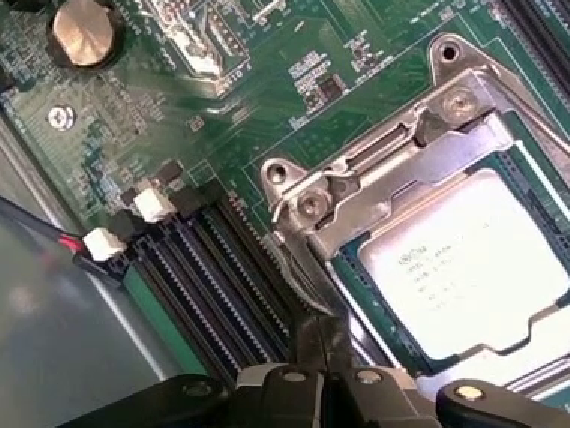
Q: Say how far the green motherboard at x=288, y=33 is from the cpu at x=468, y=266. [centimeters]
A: roughly 7.7 centimeters
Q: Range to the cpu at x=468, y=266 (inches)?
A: roughly 6.0 inches
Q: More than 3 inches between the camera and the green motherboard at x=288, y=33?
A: yes
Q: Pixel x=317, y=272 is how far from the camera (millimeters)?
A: roughly 167 millimeters
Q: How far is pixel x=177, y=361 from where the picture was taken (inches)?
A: roughly 7.4 inches
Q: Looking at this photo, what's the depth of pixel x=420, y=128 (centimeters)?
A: roughly 15.1 centimeters
